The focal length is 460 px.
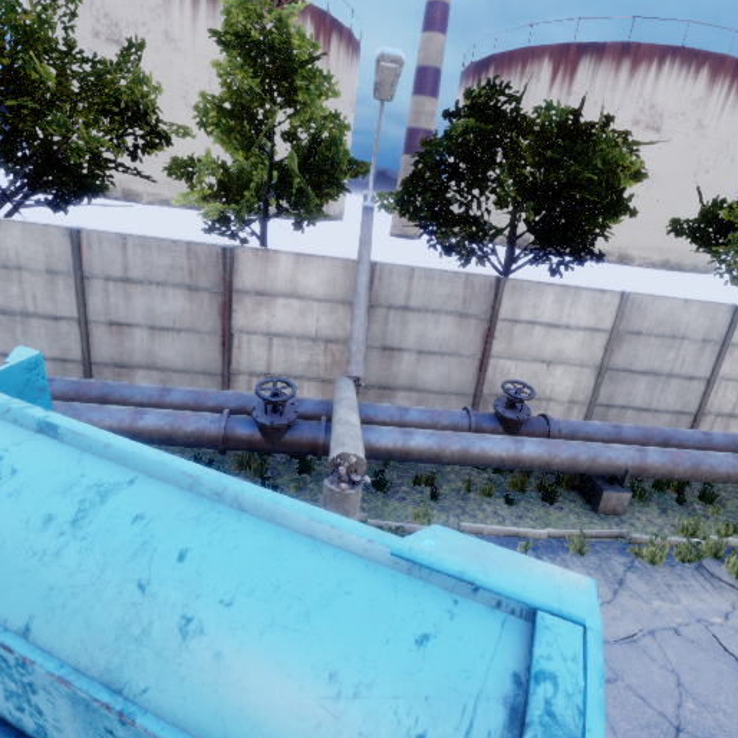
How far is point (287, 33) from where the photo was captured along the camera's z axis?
40.8 feet

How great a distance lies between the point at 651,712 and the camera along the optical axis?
5227mm

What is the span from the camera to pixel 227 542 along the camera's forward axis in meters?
3.24

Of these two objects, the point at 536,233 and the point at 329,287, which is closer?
the point at 329,287

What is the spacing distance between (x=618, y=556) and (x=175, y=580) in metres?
7.18

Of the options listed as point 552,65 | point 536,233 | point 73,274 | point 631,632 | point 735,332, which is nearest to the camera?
point 631,632

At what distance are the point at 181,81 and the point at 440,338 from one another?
6889 centimetres

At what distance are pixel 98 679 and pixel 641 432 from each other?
31.4ft

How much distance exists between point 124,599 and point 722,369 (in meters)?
13.1

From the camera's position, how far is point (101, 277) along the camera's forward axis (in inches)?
367

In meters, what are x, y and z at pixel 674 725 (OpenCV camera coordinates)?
(3.34, 3.88, 5.12)

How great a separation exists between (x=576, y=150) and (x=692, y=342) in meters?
5.74

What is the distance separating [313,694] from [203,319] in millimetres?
8330

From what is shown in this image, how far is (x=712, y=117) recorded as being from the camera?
215ft

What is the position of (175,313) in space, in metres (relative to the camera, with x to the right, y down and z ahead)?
(-4.05, -1.18, 9.70)

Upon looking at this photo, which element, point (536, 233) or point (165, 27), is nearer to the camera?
point (536, 233)

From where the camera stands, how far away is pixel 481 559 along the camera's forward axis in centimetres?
309

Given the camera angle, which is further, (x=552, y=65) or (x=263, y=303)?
(x=552, y=65)

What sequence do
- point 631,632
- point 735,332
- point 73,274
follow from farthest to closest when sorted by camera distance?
point 735,332 → point 73,274 → point 631,632

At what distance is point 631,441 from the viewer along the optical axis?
9.17 meters

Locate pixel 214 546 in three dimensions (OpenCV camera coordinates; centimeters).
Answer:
(-105, 120, 321)

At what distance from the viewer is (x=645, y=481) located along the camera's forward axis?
989 centimetres

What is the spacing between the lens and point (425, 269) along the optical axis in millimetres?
9769
